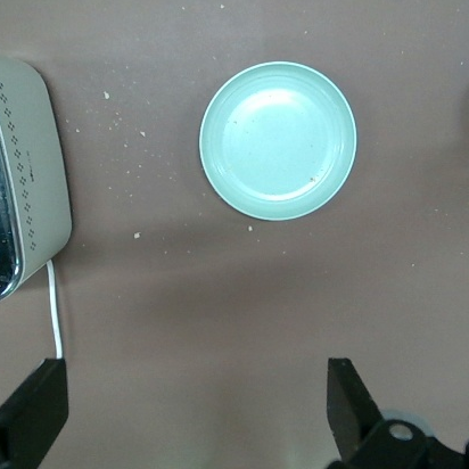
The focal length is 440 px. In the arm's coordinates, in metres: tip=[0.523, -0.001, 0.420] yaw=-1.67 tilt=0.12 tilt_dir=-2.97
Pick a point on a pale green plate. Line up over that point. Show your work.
Pale green plate: pixel (278, 140)
Going straight down, the gripper lands at: (208, 183)
Error right in the picture ≈ 0.092 m
Error up in the picture ≈ 0.053 m
Picture right, in the arm's axes = (cos(yaw), sin(yaw)) = (cos(-1.67), sin(-1.67)) = (-0.099, -0.995)
Picture up, in the arm's axes = (-sin(yaw), cos(yaw)) = (0.995, -0.099)
Move = error right * picture right + error up * picture up = 0.092 * (-0.099, -0.995) + 0.053 * (0.995, -0.099) = (0.044, -0.097) m
Target = tip + move = (0.523, -0.001) + (0.044, -0.097) = (0.567, -0.098) m
Length of the move = sqrt(0.044^2 + (-0.097)^2) = 0.107 m
Already lined up (within 0.02 m)? 0.107 >= 0.02, so no
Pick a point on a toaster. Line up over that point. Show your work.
Toaster: pixel (18, 172)
Going straight down, the gripper lands at: (208, 183)
Error right in the picture ≈ -0.178 m
Error up in the picture ≈ 0.041 m
Picture right, in the arm's axes = (cos(yaw), sin(yaw)) = (cos(-1.67), sin(-1.67)) = (-0.099, -0.995)
Picture up, in the arm's axes = (-sin(yaw), cos(yaw)) = (0.995, -0.099)
Move = error right * picture right + error up * picture up = -0.178 * (-0.099, -0.995) + 0.041 * (0.995, -0.099) = (0.058, 0.173) m
Target = tip + move = (0.523, -0.001) + (0.058, 0.173) = (0.581, 0.172) m
Length of the move = sqrt(0.058^2 + 0.173^2) = 0.182 m
Already lined up (within 0.02 m)? 0.182 >= 0.02, so no
